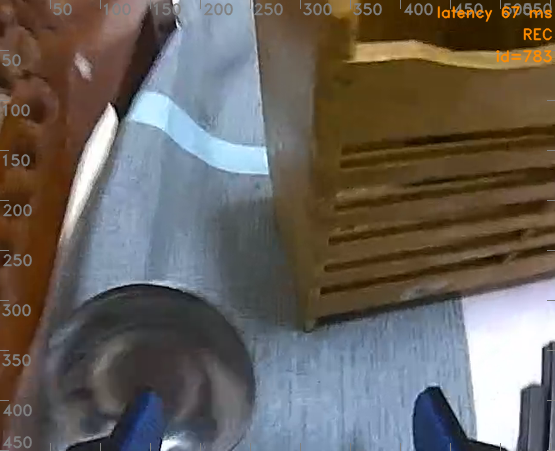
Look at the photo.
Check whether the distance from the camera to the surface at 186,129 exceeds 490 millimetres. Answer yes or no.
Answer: No
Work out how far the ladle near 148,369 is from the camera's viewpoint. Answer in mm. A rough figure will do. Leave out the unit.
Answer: 141
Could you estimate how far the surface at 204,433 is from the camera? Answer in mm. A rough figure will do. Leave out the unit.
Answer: 140
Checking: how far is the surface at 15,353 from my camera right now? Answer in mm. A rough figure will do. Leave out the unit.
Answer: 99
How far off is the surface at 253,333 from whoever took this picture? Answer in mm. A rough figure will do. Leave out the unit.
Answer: 164
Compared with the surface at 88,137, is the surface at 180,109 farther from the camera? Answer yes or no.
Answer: Yes
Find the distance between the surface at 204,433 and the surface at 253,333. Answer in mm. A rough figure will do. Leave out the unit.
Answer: 37
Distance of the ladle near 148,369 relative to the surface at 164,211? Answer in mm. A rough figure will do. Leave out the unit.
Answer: 61
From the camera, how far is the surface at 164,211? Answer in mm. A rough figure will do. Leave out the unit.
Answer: 181
